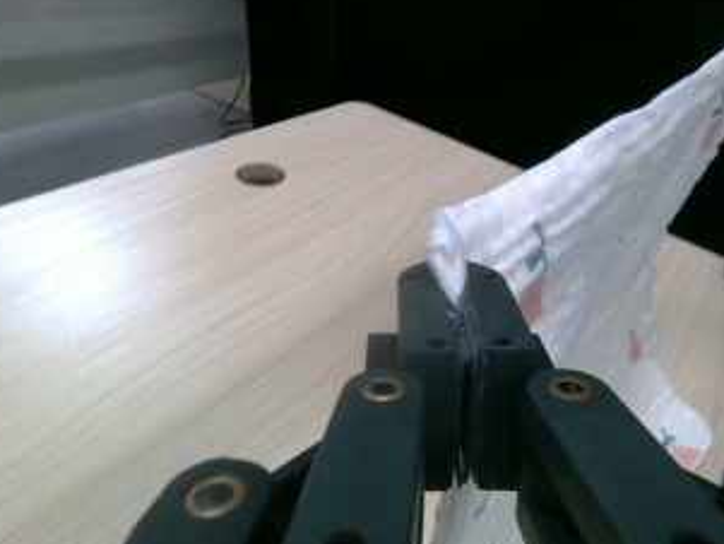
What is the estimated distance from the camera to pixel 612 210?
0.181 m

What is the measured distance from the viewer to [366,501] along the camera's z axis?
0.052 meters

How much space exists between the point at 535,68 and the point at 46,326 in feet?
3.317

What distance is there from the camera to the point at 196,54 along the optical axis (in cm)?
171.9

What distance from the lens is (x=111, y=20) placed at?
146.7 cm

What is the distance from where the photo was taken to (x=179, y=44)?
1.657 m

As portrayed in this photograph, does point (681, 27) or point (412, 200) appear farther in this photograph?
point (681, 27)

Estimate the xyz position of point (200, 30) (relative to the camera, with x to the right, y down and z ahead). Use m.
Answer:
(-0.507, -0.766, 1.686)

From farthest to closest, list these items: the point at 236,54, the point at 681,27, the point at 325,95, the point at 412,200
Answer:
the point at 236,54 → the point at 325,95 → the point at 681,27 → the point at 412,200

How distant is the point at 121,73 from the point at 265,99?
46.8 cm

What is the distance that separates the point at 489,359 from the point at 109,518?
253 mm

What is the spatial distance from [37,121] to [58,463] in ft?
4.791

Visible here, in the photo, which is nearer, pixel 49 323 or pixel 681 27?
pixel 49 323

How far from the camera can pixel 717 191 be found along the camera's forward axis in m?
1.013

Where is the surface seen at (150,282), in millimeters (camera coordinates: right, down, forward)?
(-154, 8, 393)

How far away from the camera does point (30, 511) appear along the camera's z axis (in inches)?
10.16

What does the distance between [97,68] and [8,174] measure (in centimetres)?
42.9

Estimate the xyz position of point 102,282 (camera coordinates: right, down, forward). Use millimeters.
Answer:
(-186, 8, 387)

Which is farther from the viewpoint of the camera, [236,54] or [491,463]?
[236,54]

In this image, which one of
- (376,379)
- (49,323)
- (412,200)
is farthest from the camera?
(412,200)

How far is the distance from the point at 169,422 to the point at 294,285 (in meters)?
0.142

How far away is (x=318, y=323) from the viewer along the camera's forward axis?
37.8 centimetres

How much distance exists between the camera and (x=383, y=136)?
0.643 m
